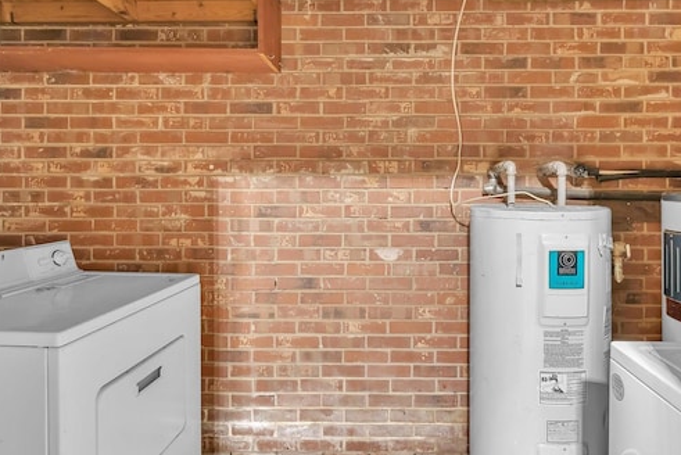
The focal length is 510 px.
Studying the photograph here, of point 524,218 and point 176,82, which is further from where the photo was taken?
point 176,82

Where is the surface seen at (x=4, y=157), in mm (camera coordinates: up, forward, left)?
(330, 2515, 1555)

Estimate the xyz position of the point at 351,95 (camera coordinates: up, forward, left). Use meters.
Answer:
(0.61, 2.35, -0.05)

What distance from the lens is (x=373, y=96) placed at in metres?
2.34

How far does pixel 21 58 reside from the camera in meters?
2.16

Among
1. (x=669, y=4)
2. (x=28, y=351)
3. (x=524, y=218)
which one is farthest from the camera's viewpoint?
(x=669, y=4)

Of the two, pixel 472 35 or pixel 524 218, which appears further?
pixel 472 35

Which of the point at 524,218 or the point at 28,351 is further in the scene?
the point at 524,218

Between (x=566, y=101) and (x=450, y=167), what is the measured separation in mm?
607

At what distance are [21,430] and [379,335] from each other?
4.59 ft

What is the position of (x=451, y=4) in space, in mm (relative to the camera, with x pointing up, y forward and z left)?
(1016, 2272, -506)

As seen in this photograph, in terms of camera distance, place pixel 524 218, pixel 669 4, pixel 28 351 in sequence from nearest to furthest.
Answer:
pixel 28 351 < pixel 524 218 < pixel 669 4

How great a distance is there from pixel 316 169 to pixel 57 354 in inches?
51.4

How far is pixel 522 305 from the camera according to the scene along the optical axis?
1824mm

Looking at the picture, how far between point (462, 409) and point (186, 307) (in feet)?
4.30

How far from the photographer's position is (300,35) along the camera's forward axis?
2354 millimetres

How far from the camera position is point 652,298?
7.40 ft

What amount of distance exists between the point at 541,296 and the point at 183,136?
1.71m

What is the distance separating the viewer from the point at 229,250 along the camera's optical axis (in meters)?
2.43

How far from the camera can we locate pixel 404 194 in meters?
2.35

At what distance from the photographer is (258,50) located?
2044 millimetres

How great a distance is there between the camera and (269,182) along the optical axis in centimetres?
240

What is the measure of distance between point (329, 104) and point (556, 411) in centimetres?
158
